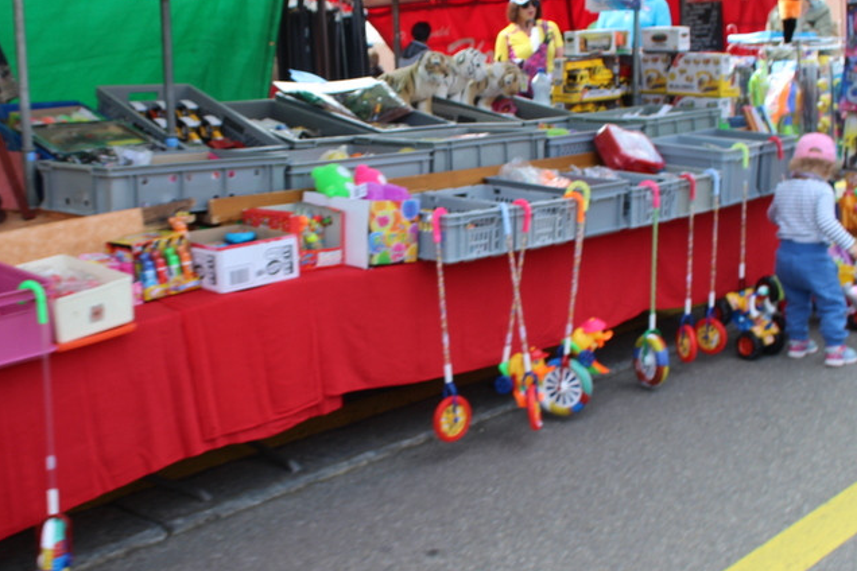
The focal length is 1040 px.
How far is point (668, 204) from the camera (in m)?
5.18
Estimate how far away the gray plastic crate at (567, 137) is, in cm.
578.1
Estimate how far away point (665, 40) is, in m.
7.23
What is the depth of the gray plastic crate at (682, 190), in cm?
538.7
